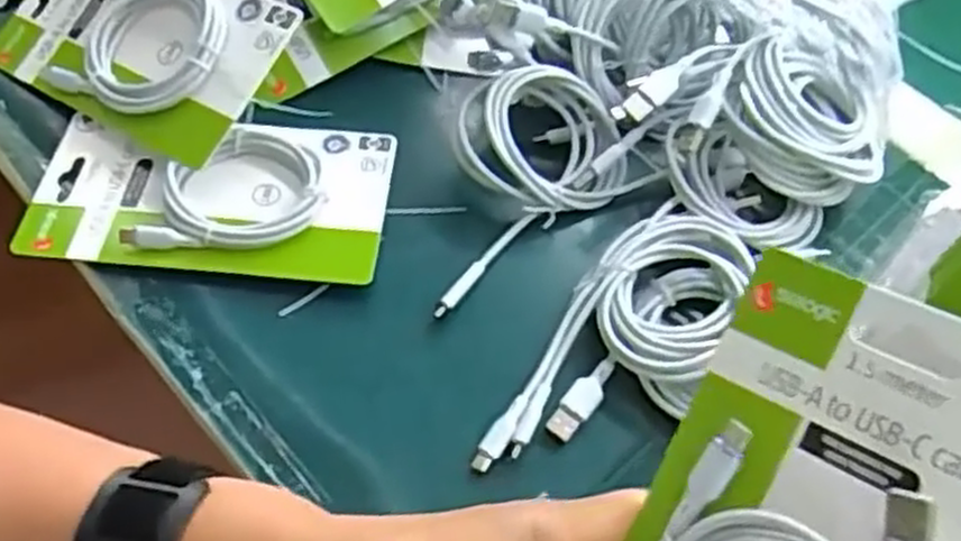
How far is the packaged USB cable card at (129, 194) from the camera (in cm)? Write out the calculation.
Opposite edges: (41, 179), (386, 208)
True size ≈ 18.1 cm
Size in pixels = √((386 - 41)² + (208 - 179)²) = 346 px
Focal length ≈ 880 px
Depth = focal length × true size / size in pixels = 880 × 18.1 / 346 = 46.0 cm
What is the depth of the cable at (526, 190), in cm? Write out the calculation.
Opposite edges: (433, 312), (624, 180)
True size ≈ 11.8 cm
Size in pixels = √((624 - 433)² + (312 - 180)²) = 232 px
Depth = focal length × true size / size in pixels = 880 × 11.8 / 232 = 44.8 cm
